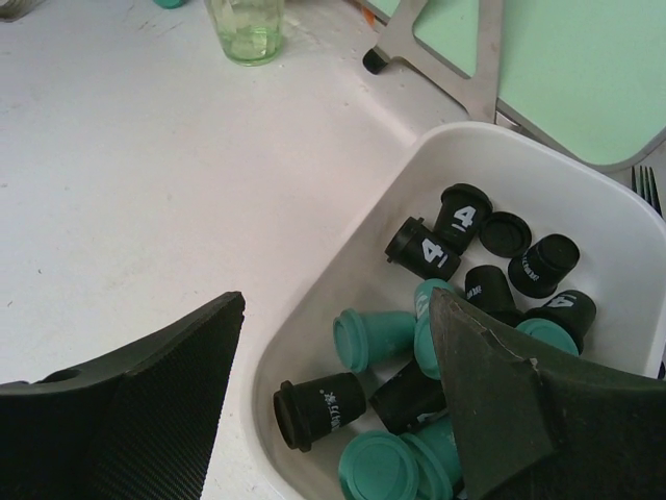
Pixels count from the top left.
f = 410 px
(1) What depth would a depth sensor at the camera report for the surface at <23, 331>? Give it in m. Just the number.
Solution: 0.246
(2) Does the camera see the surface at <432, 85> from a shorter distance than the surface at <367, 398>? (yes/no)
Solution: No.
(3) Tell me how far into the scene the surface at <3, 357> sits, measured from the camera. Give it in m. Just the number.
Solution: 0.238
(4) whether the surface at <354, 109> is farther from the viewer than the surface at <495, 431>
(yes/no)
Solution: Yes.
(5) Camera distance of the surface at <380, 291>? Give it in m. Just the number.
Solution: 0.266
